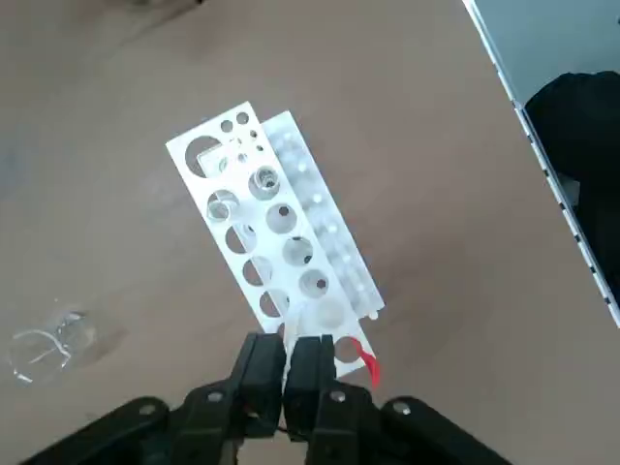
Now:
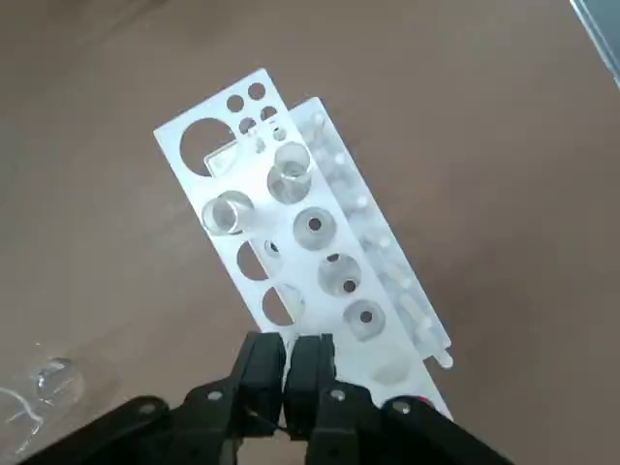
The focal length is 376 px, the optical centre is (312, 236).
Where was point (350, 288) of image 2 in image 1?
[306, 260]
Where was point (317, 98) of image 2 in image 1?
[288, 112]
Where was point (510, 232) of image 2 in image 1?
[432, 222]
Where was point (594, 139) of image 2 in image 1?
[498, 154]
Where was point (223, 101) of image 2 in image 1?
[218, 123]
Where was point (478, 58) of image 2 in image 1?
[415, 86]
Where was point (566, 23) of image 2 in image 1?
[481, 63]
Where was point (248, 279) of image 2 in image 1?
[233, 253]
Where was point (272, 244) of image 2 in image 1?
[249, 226]
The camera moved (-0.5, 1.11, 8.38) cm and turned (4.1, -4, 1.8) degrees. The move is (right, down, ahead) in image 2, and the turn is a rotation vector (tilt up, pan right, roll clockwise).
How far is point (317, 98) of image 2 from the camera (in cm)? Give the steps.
In image 1: (288, 112)
Lens distortion: small
Corrected for the turn = (288, 112) rotated by (-4.1, 4, -1.8) degrees = (311, 142)
Shift in y = 142 - 98 = 44 px
Pixels from centre = 142 - 236 = -94 px
Depth = (focal length * move down - pixels from centre * move ahead) / shift = (376 * 1.11 - (-94) * 8.38) / 44 = (417.36 - (-787.72)) / 44 = 1205.08 / 44 = 27.4 cm
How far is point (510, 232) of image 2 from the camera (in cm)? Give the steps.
In image 1: (432, 222)
Lens distortion: small
Corrected for the turn = (432, 222) rotated by (-4.1, 4, -1.8) degrees = (461, 245)
Shift in x = 461 - 510 = -49 px
Pixels from centre = 461 - 312 = 149 px
Depth = (focal length * move right - pixels from centre * move ahead) / shift = (376 * (-0.5) - 149 * 8.38) / (-49) = (-188 - 1248.62) / (-49) = -1436.62 / (-49) = 29.3 cm
